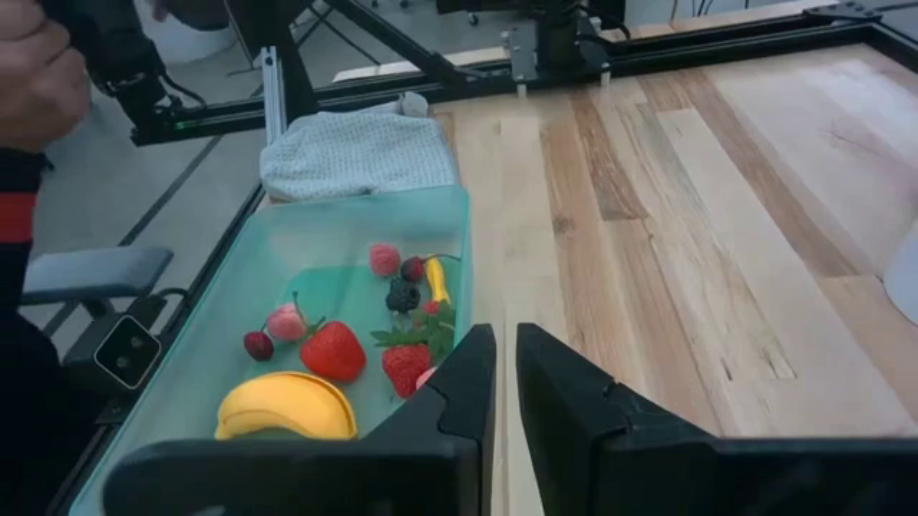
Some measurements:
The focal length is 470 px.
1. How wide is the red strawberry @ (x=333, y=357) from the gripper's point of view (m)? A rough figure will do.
About 0.04 meters.
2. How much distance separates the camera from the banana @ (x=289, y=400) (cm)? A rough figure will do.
About 29 centimeters from the camera.
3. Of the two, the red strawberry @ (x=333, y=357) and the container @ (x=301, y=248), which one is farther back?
The container sits farther back.
